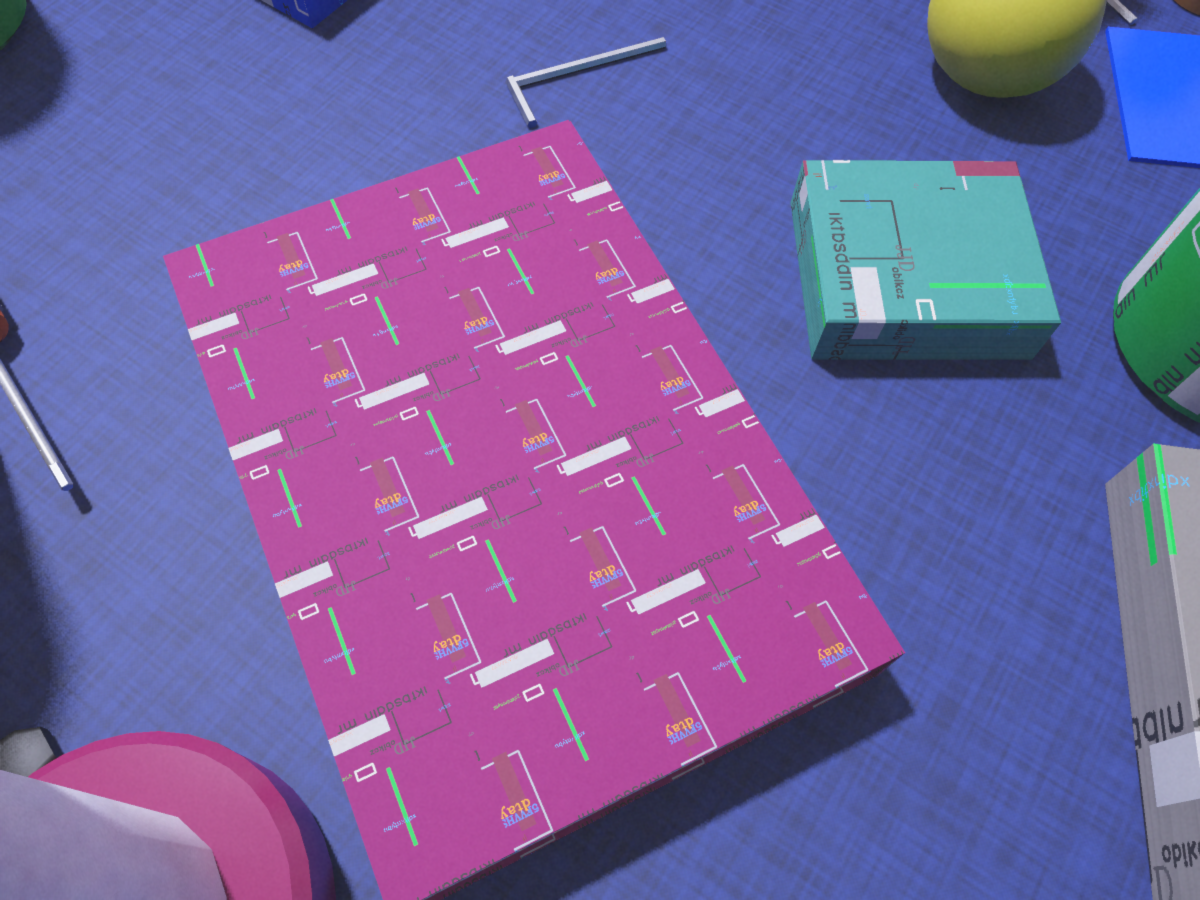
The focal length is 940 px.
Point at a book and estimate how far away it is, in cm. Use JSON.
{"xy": [511, 506], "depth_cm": 29.5}
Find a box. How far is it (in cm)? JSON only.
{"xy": [920, 261], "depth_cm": 34.7}
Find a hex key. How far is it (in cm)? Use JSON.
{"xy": [573, 68], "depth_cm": 42.0}
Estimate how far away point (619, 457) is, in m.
0.304
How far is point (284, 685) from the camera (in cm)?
29.8
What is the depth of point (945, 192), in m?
0.362
